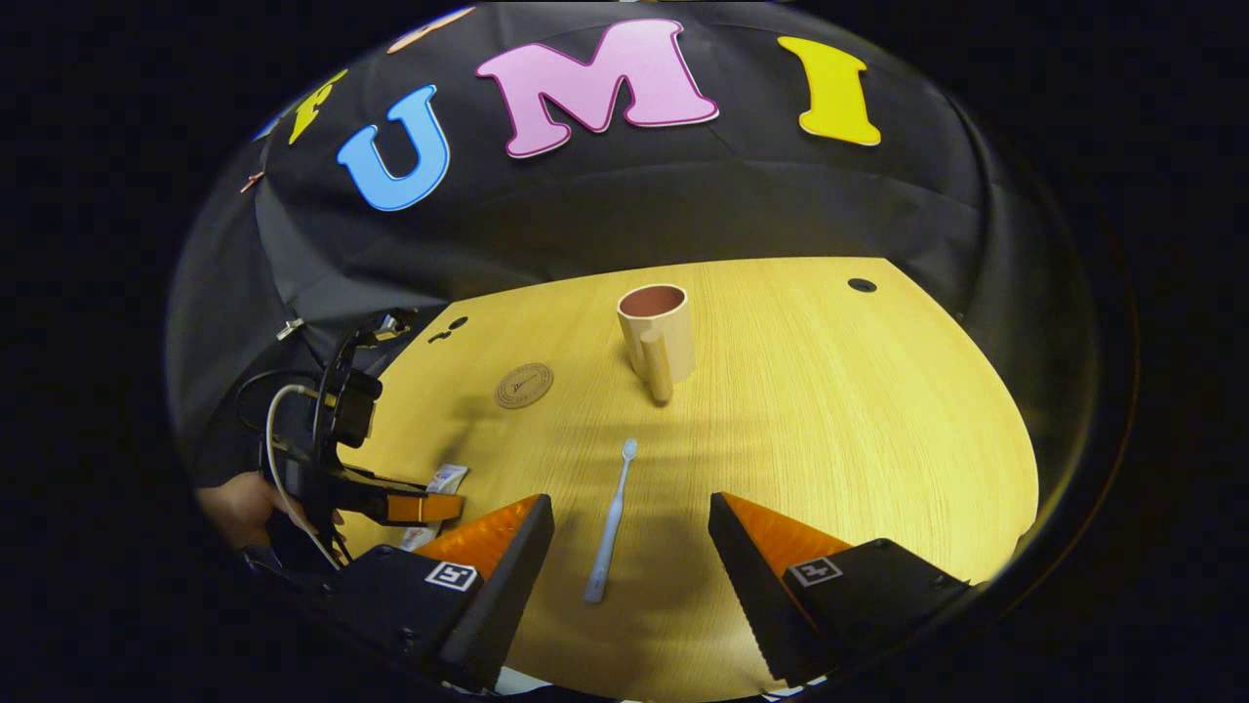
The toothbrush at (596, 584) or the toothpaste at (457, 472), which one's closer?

Looks like the toothbrush.

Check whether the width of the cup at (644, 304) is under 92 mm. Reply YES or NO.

YES

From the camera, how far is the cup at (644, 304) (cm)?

Around 35.9 cm.

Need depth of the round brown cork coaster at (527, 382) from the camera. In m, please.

Roughly 0.422 m from the viewpoint.

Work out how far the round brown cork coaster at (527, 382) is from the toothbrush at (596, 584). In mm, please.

Close to 309 mm.

